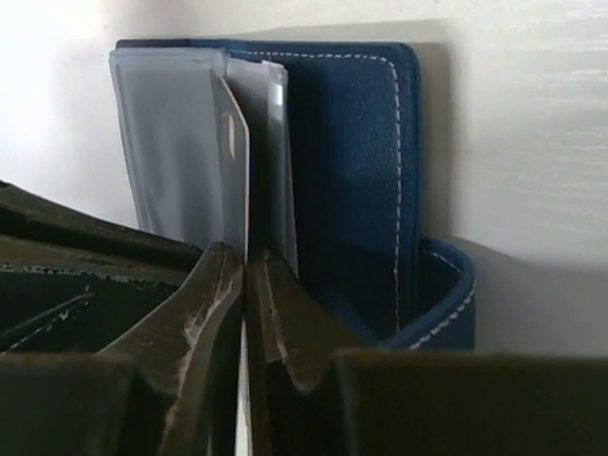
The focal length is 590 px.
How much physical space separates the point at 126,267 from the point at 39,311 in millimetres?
29

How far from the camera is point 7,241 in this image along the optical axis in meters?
0.17

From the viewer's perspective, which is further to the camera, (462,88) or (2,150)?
(2,150)

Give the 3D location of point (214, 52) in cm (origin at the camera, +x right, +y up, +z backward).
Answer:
(-2.7, 5.4, -17.3)

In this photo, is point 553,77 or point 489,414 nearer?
point 489,414

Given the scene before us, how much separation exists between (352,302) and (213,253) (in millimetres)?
42

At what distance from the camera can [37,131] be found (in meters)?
0.38

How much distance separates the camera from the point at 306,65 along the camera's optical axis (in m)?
0.14

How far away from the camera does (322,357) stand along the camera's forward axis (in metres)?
0.08

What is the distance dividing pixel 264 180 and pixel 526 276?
0.07 m

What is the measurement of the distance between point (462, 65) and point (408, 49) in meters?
0.01

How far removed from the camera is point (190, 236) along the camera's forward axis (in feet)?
0.71

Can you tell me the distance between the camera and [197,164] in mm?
199

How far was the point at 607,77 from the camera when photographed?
98 millimetres

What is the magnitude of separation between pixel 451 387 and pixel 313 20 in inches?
5.09

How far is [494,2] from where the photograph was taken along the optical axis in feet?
0.36

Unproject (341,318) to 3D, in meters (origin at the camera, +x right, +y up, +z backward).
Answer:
(0.010, -0.024, -0.160)

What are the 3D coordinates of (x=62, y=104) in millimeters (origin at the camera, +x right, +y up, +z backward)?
(-140, 71, -324)

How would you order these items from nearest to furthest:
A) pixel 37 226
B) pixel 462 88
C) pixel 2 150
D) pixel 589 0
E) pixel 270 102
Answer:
1. pixel 589 0
2. pixel 462 88
3. pixel 270 102
4. pixel 37 226
5. pixel 2 150

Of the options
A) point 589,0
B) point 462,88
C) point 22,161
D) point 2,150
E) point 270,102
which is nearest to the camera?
point 589,0

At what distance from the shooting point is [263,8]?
161 millimetres

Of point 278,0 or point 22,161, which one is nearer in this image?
point 278,0

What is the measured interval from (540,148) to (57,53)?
0.922 ft
